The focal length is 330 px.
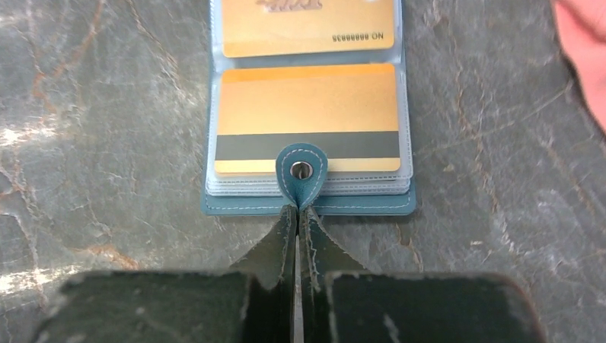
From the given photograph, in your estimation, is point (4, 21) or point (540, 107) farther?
point (4, 21)

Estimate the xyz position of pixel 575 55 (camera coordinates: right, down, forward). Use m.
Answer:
(0.131, -0.056, 0.158)

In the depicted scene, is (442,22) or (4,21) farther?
(4,21)

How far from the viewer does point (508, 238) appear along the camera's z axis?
16.2cm

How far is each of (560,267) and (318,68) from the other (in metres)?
0.15

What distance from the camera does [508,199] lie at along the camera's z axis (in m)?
0.16

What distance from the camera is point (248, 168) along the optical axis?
15.3 cm

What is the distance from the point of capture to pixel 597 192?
0.16 m

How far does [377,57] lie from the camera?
16.1cm

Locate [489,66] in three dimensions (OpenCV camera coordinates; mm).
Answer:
(95, -54, 168)

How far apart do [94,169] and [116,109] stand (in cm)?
3.5

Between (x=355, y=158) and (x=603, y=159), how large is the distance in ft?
0.41

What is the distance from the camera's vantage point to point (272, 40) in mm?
162

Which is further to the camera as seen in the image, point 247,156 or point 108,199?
point 108,199

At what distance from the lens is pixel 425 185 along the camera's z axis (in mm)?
167

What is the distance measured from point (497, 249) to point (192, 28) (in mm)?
198

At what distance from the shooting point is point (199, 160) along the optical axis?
0.18 meters

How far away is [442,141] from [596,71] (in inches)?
2.96

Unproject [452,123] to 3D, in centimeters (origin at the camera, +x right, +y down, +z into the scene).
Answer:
(7.6, -2.4, 16.7)

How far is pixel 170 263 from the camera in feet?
0.57

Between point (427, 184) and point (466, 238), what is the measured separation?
0.108 feet
